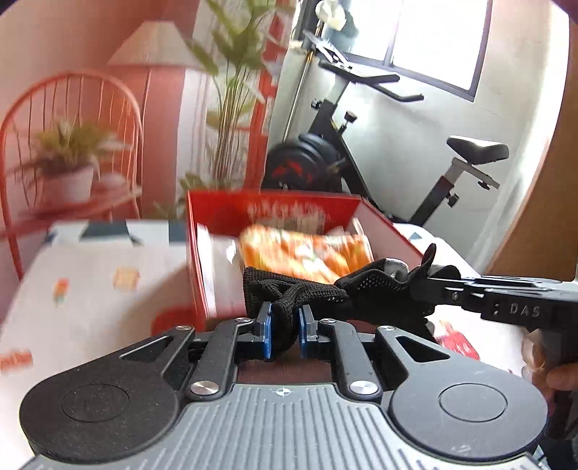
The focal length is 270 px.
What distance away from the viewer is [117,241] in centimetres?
39.6

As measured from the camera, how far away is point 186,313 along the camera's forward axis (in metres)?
0.315

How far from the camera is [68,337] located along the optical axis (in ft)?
0.749

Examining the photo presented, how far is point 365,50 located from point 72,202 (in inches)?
54.99

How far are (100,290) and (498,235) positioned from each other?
3.123 feet

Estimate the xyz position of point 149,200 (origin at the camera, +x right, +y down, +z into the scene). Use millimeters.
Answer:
(-375, -117, 667)

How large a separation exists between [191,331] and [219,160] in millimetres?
763

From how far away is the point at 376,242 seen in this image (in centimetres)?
39.3

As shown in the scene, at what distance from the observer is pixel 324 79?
1089 millimetres

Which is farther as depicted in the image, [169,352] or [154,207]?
[154,207]

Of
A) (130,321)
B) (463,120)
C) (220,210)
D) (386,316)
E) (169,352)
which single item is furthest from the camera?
(463,120)

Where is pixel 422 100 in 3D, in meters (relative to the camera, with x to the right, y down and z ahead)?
(0.553, -0.577, 0.878)

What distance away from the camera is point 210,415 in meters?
0.048

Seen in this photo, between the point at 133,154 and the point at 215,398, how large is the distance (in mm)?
673

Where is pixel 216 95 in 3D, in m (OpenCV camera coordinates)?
(-0.190, -0.402, 0.643)

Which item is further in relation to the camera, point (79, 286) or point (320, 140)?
point (320, 140)

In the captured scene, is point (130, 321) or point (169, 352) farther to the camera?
point (130, 321)

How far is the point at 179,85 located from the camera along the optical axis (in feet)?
1.796

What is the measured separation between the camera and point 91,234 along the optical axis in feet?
1.286

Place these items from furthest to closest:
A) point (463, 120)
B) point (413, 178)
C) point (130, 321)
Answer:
point (413, 178), point (463, 120), point (130, 321)

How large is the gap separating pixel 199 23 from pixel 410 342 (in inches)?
29.02

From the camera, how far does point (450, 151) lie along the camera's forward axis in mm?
874

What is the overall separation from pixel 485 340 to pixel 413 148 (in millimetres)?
865
